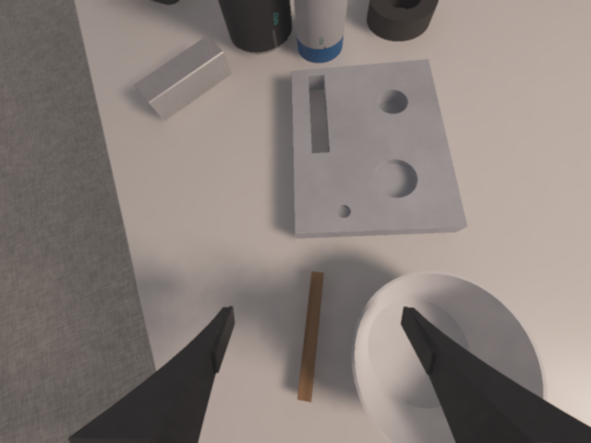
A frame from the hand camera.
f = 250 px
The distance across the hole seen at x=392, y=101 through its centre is 0.025 meters.
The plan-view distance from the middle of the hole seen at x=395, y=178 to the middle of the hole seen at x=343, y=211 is 0.047 meters.
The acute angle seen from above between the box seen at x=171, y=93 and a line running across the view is 40 deg.
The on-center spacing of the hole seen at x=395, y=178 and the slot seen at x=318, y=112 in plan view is 0.085 meters.
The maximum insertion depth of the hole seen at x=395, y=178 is 0.007 meters.
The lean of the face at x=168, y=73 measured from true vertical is 90 deg.
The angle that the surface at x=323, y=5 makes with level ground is 90 deg.
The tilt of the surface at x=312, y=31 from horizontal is 90 deg.
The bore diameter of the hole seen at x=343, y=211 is 0.010 meters.
